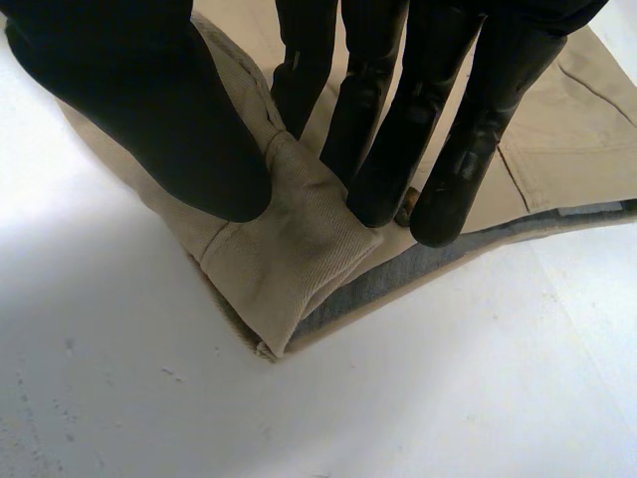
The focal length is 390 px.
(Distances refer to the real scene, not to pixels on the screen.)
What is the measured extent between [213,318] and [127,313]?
0.028m

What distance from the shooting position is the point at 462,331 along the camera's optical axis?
182 millimetres

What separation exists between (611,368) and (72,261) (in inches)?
10.56

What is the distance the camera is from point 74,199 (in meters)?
0.137

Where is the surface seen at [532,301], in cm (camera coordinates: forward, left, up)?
(20.8, -11.7, -3.5)

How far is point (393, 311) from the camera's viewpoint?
17.1 cm

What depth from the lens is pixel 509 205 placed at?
224mm

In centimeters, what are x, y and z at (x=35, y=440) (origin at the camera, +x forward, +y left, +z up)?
(11.2, 8.1, -5.9)

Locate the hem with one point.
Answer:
(298, 260)

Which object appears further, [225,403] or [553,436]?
[553,436]

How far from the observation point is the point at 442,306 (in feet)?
0.599

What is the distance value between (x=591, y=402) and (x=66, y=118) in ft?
0.901

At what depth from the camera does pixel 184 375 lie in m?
0.131

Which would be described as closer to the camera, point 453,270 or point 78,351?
point 78,351

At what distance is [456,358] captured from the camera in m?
0.176

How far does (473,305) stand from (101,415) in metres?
0.161

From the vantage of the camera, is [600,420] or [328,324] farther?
[600,420]

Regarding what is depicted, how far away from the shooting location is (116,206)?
141 millimetres
